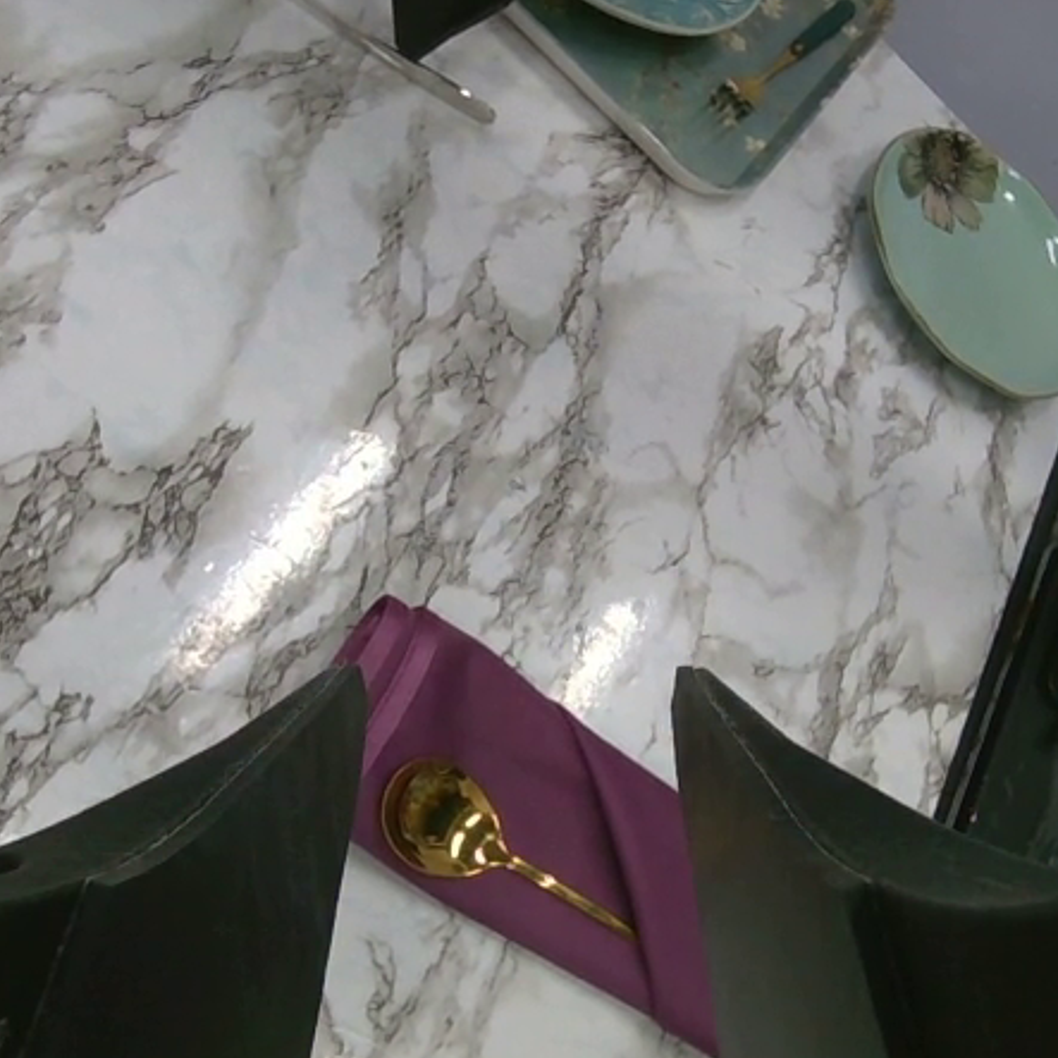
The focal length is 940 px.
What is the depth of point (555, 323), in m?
0.46
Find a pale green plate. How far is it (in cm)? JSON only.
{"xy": [982, 261], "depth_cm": 62.5}
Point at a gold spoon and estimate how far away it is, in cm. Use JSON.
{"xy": [440, 822], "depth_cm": 33.6}
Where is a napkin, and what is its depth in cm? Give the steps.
Pixel: (588, 815)
Edges: (481, 922), (601, 742)
Span in pixels = sqrt((601 - 481)^2 + (922 - 742)^2) = 216 px
Actual span ≈ 8.5 cm
Distance from the camera = focal length * actual span / span in pixels = 940 * 8.5 / 216 = 37.0 cm
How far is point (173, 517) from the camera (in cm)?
35.6
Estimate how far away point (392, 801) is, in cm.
33.7
